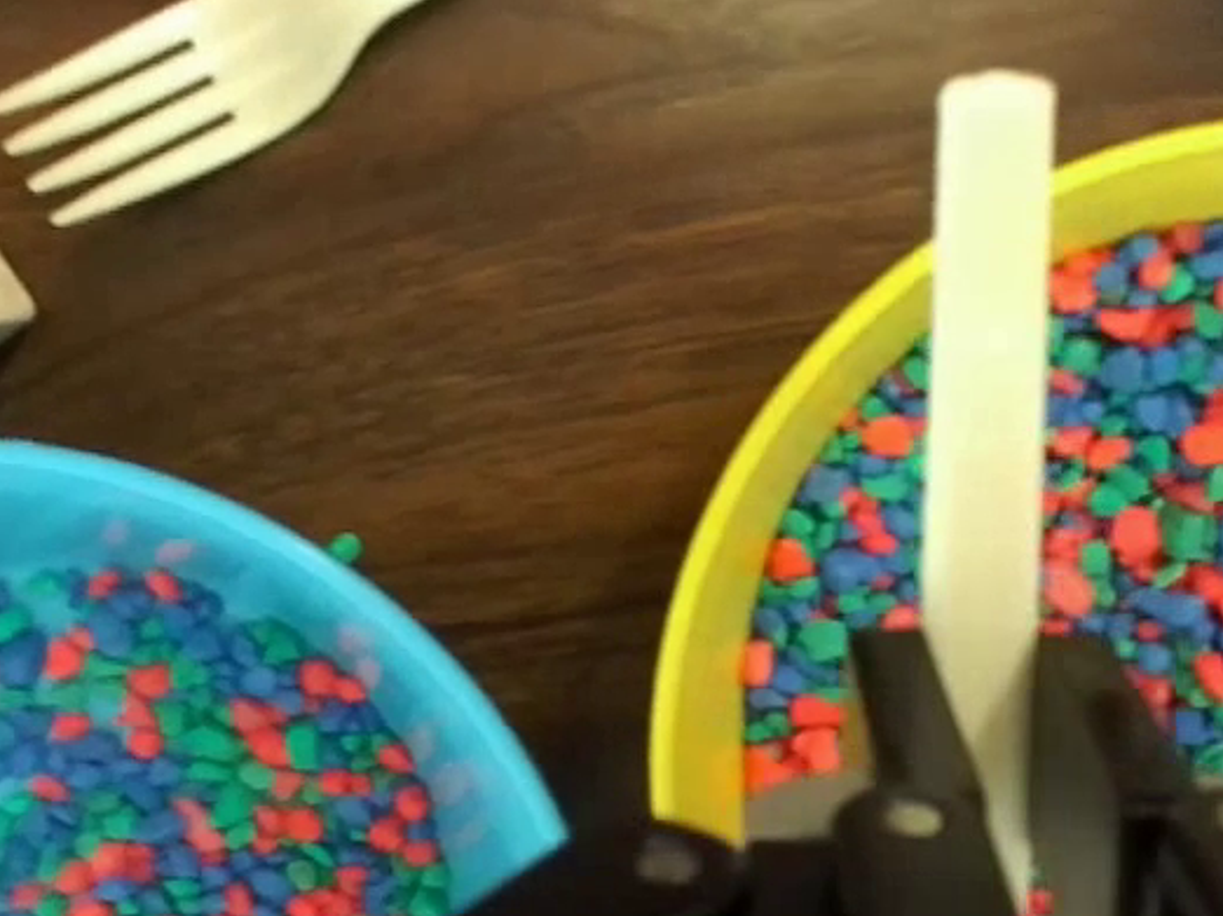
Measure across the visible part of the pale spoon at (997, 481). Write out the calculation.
Actual span ~ 1.1 cm
Endpoints: (924, 479), (1043, 483)
Apparent span = sqrt((1043 - 924)**2 + (483 - 479)**2) = 119 px
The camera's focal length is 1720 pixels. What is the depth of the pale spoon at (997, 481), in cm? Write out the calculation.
Depth = focal length * actual span / apparent span = 1720 * 1.1 / 119 = 15.9 cm
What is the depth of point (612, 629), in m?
0.301
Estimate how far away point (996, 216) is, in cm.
16.5
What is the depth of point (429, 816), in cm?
29.6
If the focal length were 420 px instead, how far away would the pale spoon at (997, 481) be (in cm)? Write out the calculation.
Depth = focal length * actual span / apparent span = 420 * 1.1 / 119 = 3.9 cm
